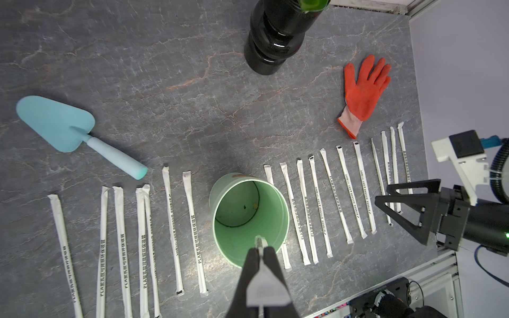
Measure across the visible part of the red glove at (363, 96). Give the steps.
Actual size ≈ 10.5 cm
Edge pixels: (343, 84), (376, 103)
Apparent size = √((376 - 343)² + (103 - 84)²) = 38 px
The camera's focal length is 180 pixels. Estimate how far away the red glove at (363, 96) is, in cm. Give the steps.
Distance from the camera = focal length × actual size / apparent size = 180 × 10.5 / 38 = 49.7 cm
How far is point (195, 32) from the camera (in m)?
0.371
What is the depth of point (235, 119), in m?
0.389
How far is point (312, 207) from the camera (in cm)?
43.1
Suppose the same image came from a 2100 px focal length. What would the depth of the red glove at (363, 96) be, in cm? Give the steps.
Distance from the camera = focal length × actual size / apparent size = 2100 × 10.5 / 38 = 580.3 cm
